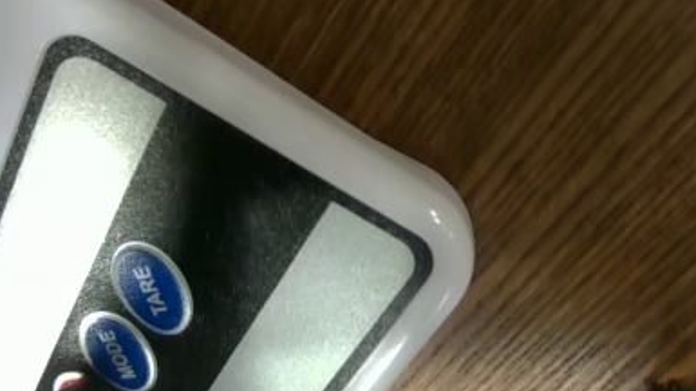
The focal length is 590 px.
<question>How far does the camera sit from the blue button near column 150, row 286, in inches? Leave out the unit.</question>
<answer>3.3</answer>
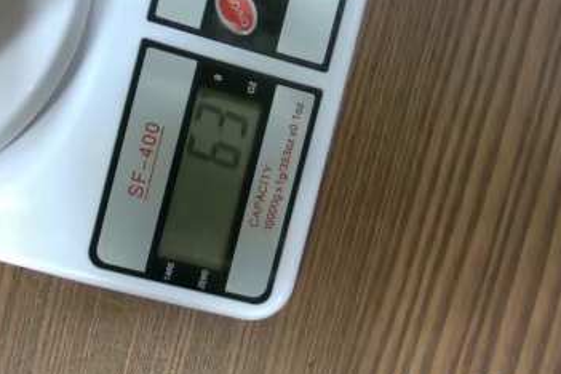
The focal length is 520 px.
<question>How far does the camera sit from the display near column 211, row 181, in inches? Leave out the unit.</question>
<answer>6.1</answer>
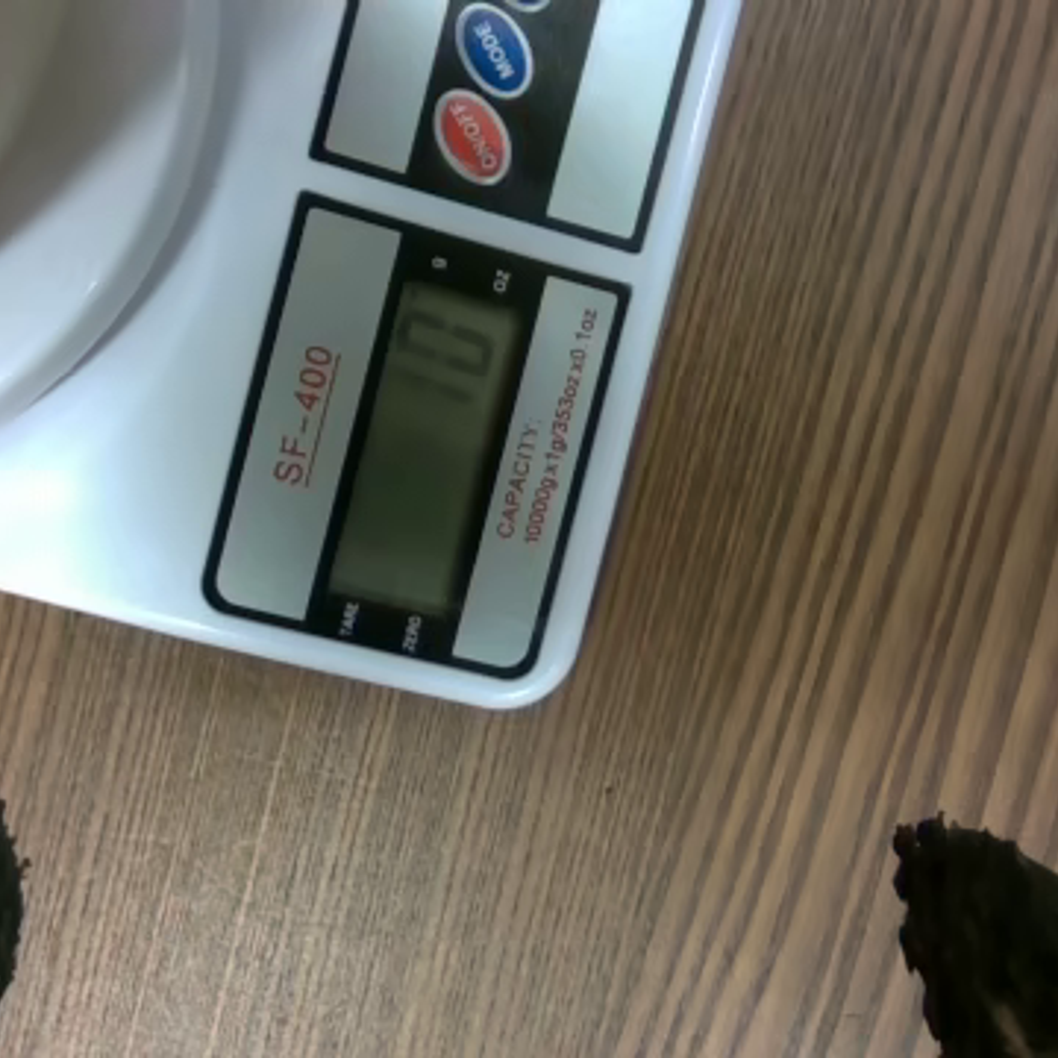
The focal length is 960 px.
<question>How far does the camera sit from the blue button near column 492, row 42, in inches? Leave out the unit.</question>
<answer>6.0</answer>
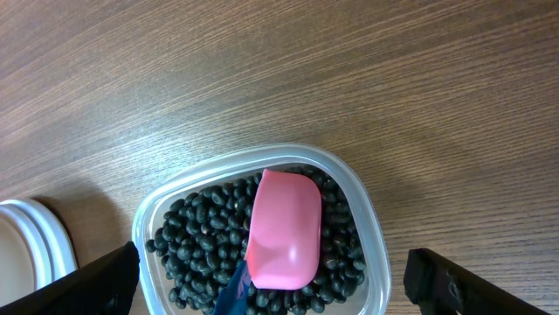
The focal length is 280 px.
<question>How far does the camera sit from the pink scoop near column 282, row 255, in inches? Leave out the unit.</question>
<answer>6.1</answer>
